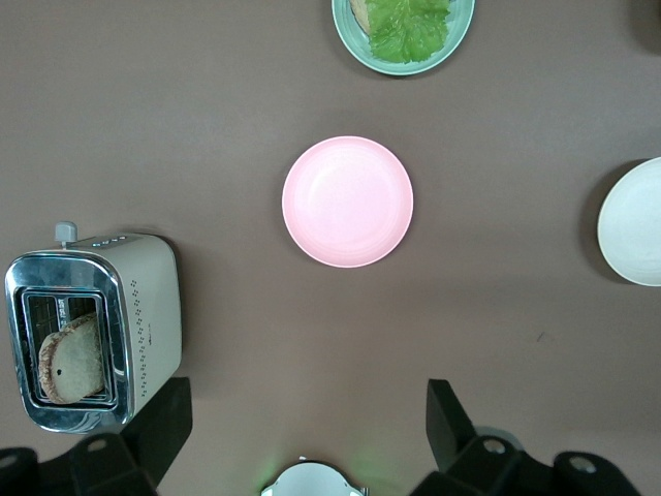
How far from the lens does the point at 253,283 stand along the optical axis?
2.176 feet

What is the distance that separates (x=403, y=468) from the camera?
28.29 inches

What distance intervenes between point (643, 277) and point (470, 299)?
0.850ft

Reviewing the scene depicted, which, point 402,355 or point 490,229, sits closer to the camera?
point 490,229

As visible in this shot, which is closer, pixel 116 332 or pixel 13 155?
pixel 116 332

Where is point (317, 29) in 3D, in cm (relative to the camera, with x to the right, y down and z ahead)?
(-2.4, -32.8, 58.5)

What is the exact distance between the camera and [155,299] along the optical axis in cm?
57.9

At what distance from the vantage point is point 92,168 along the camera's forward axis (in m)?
0.636

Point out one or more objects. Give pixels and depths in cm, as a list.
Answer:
- pink plate [348, 202]: 62.7 cm
- beige plate [632, 222]: 60.1 cm

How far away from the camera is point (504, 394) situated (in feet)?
2.243

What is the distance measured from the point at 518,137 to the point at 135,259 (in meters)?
0.584

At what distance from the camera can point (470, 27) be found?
1.886 feet

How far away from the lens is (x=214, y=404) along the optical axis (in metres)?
0.708

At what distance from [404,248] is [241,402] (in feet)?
1.289

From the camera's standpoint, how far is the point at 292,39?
0.589 meters

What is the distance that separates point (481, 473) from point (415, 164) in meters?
0.564

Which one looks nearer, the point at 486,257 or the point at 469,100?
the point at 469,100

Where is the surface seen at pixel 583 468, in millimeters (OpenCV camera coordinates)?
(59, 51, 93)
